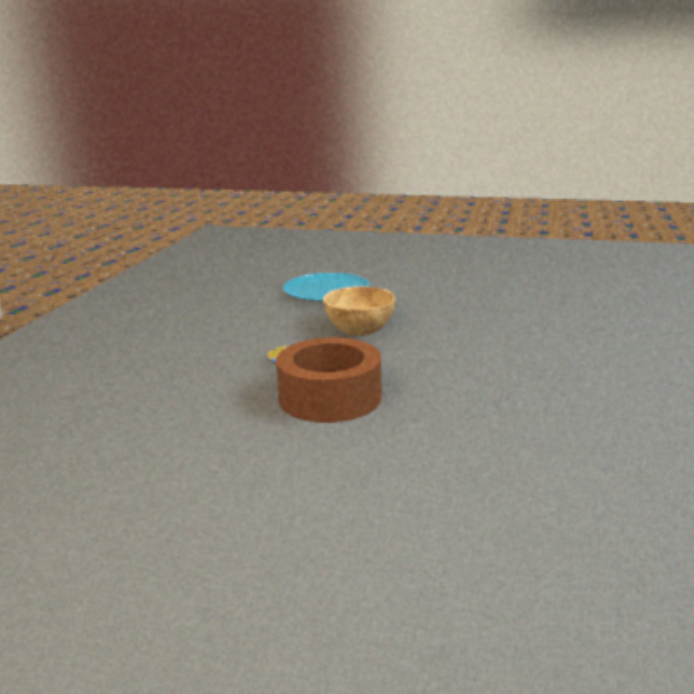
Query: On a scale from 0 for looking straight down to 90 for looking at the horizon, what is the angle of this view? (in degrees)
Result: 67
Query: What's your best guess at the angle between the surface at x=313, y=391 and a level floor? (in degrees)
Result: 90
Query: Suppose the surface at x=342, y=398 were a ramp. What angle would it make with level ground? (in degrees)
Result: 90
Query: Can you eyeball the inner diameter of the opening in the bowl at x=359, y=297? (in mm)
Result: 88
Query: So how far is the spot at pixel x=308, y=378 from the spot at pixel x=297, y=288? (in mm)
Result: 429
